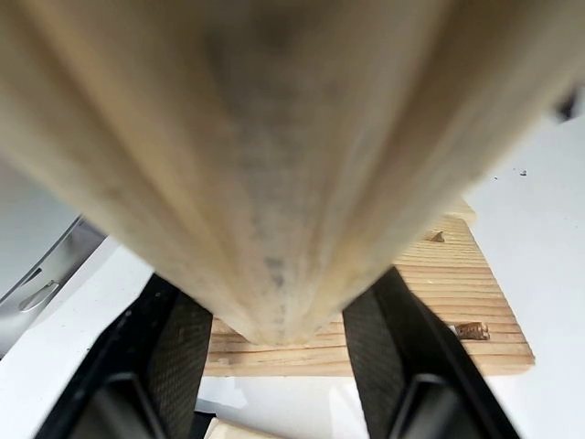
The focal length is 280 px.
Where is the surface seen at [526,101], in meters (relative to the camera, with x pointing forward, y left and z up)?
(0.039, -0.034, 0.019)

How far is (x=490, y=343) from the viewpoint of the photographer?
157mm

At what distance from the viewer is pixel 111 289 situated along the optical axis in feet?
0.634

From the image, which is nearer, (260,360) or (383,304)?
(383,304)

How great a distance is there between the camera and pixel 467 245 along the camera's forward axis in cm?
19.2

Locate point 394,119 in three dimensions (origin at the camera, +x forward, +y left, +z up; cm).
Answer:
(4.0, -1.5, 1.7)

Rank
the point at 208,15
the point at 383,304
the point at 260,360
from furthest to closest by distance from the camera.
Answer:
the point at 260,360 → the point at 383,304 → the point at 208,15

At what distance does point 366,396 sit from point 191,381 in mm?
46

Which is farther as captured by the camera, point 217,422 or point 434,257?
point 434,257

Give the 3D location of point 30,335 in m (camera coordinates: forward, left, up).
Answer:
(0.172, 0.161, -0.063)

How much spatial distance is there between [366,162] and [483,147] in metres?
0.018

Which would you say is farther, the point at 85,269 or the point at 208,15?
the point at 85,269

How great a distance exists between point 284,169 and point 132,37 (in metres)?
0.025

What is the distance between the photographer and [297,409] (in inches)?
5.55

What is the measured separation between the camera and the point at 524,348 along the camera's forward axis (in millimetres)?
157

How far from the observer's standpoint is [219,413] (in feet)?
0.457

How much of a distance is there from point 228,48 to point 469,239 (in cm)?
21.2

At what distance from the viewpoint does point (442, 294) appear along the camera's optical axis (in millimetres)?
169

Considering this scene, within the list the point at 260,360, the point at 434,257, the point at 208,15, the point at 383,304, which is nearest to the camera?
the point at 208,15

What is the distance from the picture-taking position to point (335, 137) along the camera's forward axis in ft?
0.135

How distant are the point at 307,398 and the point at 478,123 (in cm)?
14.6

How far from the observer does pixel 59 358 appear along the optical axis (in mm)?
165

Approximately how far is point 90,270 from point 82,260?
1.1cm
